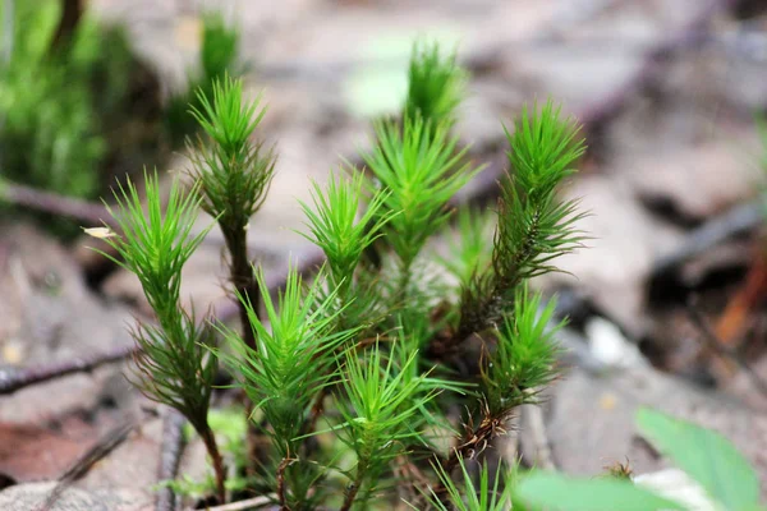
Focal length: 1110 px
(1) Estimate the camera's range to the spot at pixel <739, 433>.
Solution: 10.5 inches
(2) Checking: how far is the green plant sprout at pixel <160, 282> from my camera right now?
Solution: 7.8 inches
(3) Does the spot at pixel <132, 221> sit beyond the 4.3 inches mark from the camera?
Solution: yes
